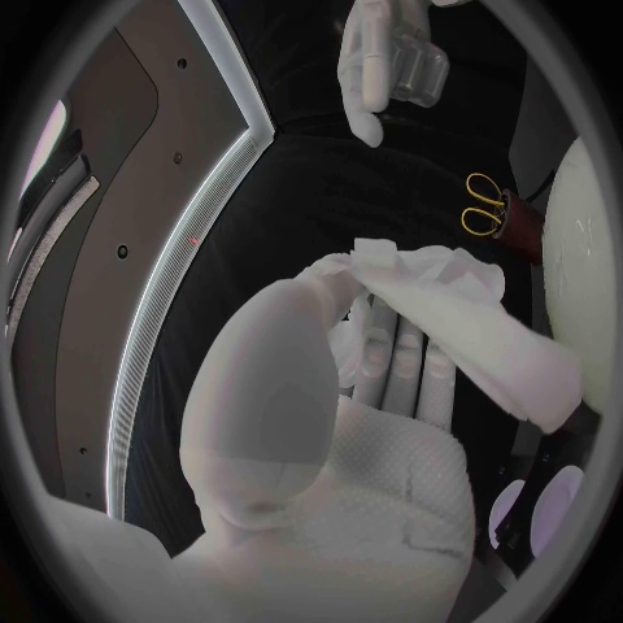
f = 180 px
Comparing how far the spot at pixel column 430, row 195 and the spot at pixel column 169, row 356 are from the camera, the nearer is the spot at pixel column 430, row 195.
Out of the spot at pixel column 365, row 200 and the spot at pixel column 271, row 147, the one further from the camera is the spot at pixel column 271, row 147.
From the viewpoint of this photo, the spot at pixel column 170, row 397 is 29.0 inches away.
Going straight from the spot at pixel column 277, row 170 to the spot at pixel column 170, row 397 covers 51.3 inches.
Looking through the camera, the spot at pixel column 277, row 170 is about 40.9 inches away.
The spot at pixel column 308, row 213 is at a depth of 32.7 inches.
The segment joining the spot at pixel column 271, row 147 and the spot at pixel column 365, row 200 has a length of 38.6 inches.
